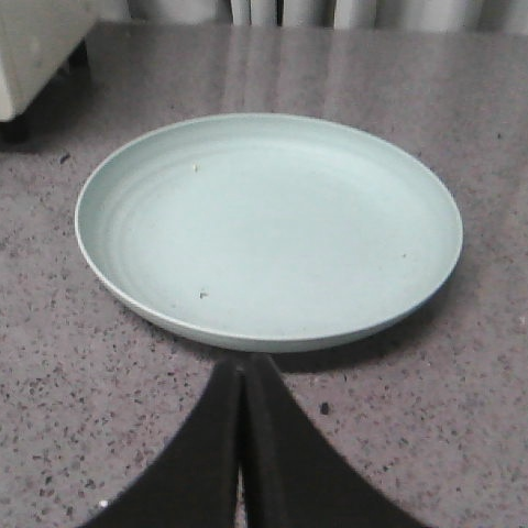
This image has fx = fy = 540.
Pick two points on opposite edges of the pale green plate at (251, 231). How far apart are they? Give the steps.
Physical size ≈ 19.0 cm
Opposite edges: (76, 233), (461, 233)
Apparent size = 461 − 76 = 385 px
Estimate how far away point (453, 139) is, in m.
0.405
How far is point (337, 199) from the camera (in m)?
0.331
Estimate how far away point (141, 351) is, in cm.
24.0
